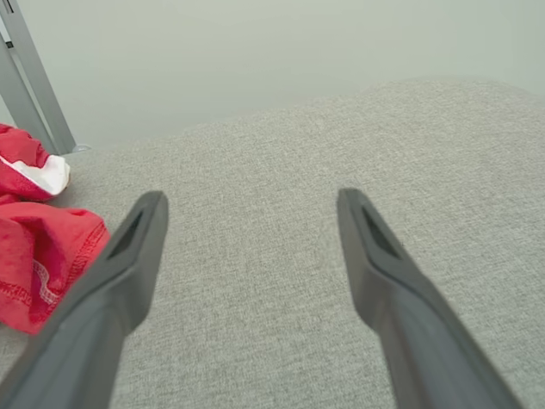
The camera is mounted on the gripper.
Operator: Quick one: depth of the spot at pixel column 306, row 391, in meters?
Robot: Close to 0.185 m.
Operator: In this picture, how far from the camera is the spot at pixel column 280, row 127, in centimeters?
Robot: Looks like 38.4 cm.
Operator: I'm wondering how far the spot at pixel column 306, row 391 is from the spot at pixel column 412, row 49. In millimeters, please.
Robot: roughly 679 mm
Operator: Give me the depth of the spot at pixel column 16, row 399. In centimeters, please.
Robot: It's roughly 5.6 cm from the lens.
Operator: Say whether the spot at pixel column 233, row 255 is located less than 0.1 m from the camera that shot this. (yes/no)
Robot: no
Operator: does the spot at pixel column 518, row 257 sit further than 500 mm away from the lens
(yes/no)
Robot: no
